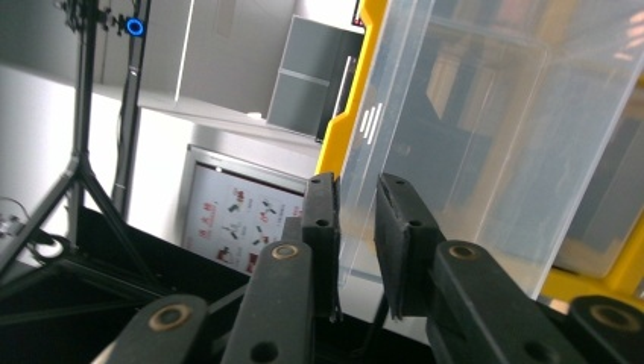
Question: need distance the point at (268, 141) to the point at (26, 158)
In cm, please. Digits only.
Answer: 119.9

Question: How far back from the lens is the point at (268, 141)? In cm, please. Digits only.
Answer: 150.0

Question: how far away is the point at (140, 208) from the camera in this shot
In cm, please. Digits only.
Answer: 159.6

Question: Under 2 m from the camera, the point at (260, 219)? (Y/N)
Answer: Y.

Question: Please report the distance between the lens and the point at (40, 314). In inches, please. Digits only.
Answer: 44.3

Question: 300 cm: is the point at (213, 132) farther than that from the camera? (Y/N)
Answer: N.

